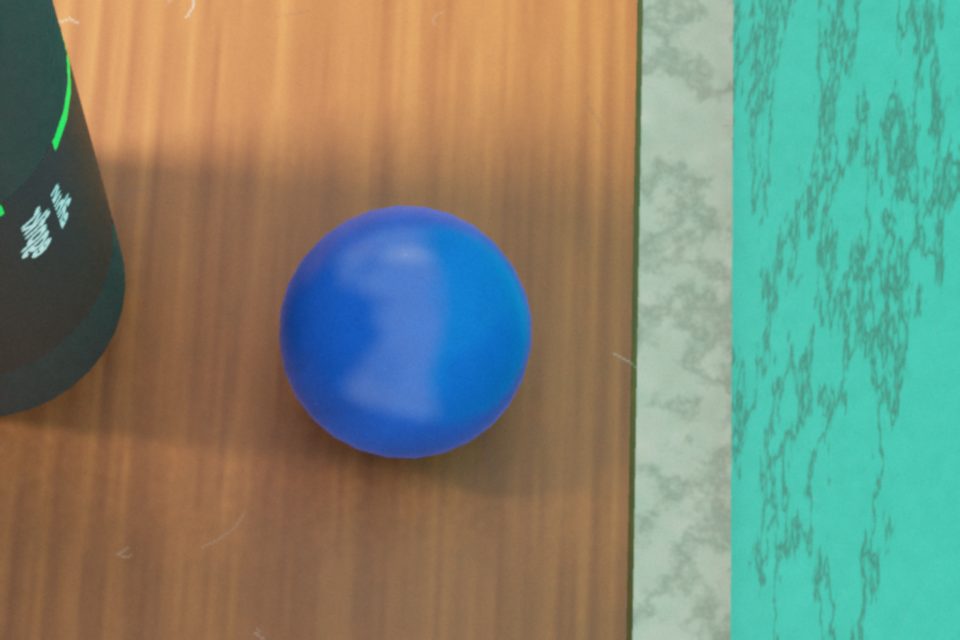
Looking through the camera, the ball @ (405, 332) is about 58.2 centimetres away.
The distance from the ball @ (405, 332) to the point at (99, 188) is 8.4 centimetres.
In this image, the depth of the point at (56, 115) is roughly 49.9 centimetres.
